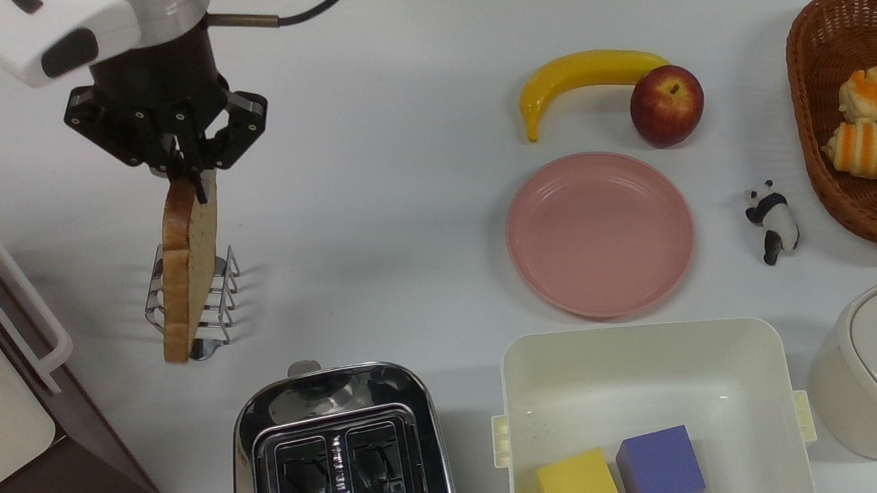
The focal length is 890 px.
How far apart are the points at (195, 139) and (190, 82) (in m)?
0.06
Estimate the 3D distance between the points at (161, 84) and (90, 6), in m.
0.08
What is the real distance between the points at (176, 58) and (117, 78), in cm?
3.7
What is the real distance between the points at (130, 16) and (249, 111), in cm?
12.9
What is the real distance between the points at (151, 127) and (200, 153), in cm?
3.9
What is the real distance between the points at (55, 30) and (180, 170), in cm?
20.2
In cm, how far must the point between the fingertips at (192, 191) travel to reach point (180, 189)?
1.8
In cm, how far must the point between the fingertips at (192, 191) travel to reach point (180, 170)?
2.2
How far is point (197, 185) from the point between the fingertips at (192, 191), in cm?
2.6
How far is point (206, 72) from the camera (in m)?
0.57
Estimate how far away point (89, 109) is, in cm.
59.6
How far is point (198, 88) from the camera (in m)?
0.56
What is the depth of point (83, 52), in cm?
48.7
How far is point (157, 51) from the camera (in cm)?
52.5
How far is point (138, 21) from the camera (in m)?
0.49
